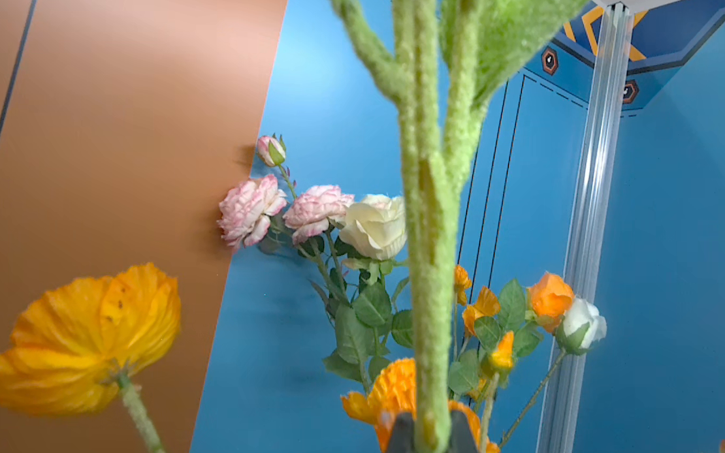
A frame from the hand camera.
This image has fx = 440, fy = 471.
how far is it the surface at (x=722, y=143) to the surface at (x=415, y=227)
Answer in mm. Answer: Around 751 mm.
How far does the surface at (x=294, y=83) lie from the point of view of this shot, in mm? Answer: Roughly 517 mm.
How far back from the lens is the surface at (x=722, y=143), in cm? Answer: 58.3 cm from the camera.
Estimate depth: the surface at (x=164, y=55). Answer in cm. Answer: About 45.8 cm.
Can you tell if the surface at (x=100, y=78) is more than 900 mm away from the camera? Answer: No
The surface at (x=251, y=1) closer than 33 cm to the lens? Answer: No
